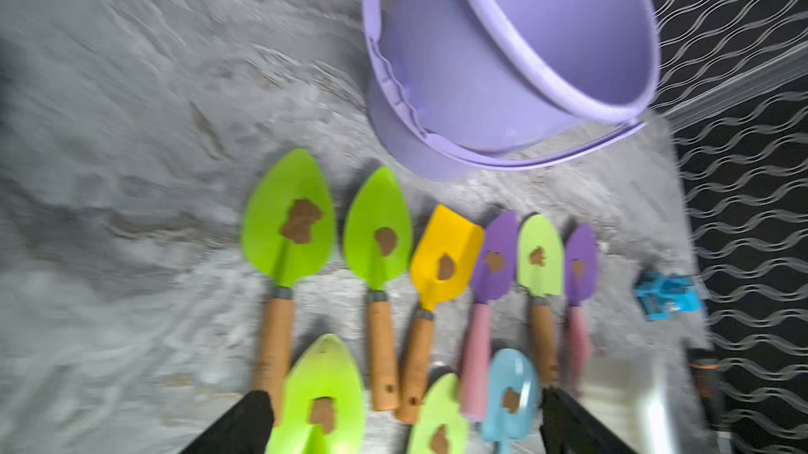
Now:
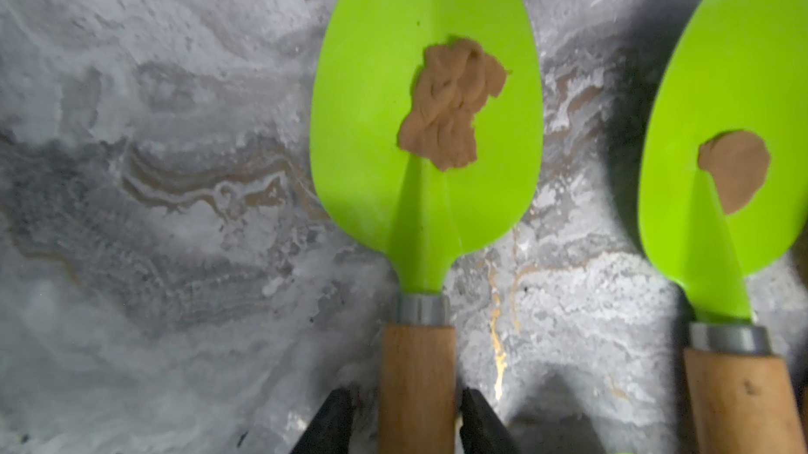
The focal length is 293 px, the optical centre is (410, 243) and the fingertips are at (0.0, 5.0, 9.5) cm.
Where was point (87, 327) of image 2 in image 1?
[65, 295]
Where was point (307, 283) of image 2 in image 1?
[199, 277]
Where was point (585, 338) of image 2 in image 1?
[330, 303]
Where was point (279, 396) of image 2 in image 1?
[179, 330]
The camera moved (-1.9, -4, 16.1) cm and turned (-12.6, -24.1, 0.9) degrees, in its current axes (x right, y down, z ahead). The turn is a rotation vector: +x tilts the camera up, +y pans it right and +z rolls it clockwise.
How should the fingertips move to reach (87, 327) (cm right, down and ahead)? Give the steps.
Same point in image 1: (65, 295)
Lens distortion: small
With the camera's turn undone = (65, 295) rotated by (12.6, 24.1, -0.9) degrees = (272, 227)
Shift in x = 272 − 87 = 185 px
Pixels from centre = 272 − 410 = -138 px
Depth = (focal length × move right − pixels from centre × move ahead) ÷ shift = (293 × (-1.9) − (-138) × 16.1) ÷ 185 = (-556.7 − (-2221.8)) ÷ 185 = 1665.1 ÷ 185 = 9.0 cm
Right of the camera ≈ -9.9 cm
Down from the camera ≈ 2.4 cm
Offset = (right, down, depth) − fingertips = (-9.9, 2.4, 9.0) − (0.0, 5.0, 9.5) = (-9.9, -2.6, -0.5) cm
Between the fingers? no
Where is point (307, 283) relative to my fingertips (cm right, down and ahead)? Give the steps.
Same point in image 1: (199, 277)
Lens distortion: small
With the camera's turn undone = (199, 277) rotated by (12.6, 24.1, -0.9) degrees = (350, 213)
Shift in y = 213 − 283 = -70 px
Pixels from centre = 213 − 243 = -30 px
Depth = (focal length × move down − pixels from centre × move ahead) ÷ shift = (293 × (-4) − (-30) × 16.1) ÷ (-70) = (-1172 − (-483)) ÷ (-70) = -689 ÷ (-70) = 9.8 cm
Right of the camera = (x − centre x) × depth ÷ focal length = (307 − 410) × 9.8 ÷ 293 = -3.4 cm
Down from the camera = (y − centre y) × depth ÷ focal length = (283 − 243) × 9.8 ÷ 293 = 1.3 cm
Offset = (right, down, depth) − fingertips = (-3.4, 1.3, 9.8) − (0.0, 5.0, 9.5) = (-3.4, -3.7, 0.3) cm
Between the fingers? no
